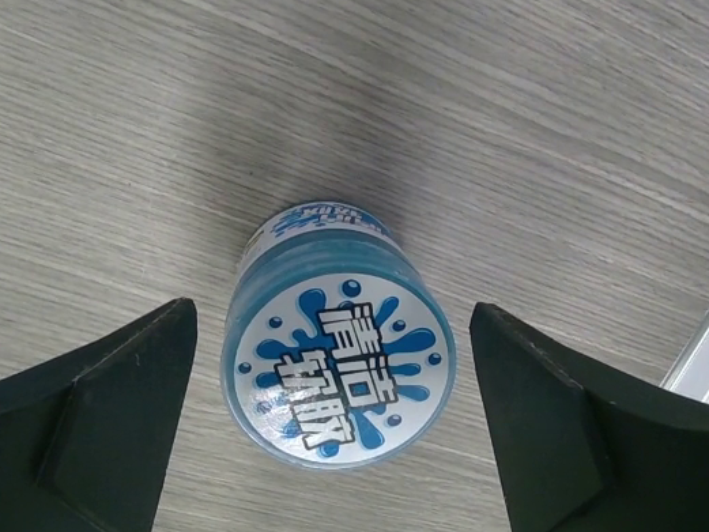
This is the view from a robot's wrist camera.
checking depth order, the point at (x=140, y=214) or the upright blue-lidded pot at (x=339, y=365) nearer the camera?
The upright blue-lidded pot at (x=339, y=365)
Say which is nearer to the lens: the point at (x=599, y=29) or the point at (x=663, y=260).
The point at (x=599, y=29)
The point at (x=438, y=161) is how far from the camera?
19.8 cm
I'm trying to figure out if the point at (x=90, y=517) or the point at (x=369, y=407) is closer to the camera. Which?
The point at (x=90, y=517)
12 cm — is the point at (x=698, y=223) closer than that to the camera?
No
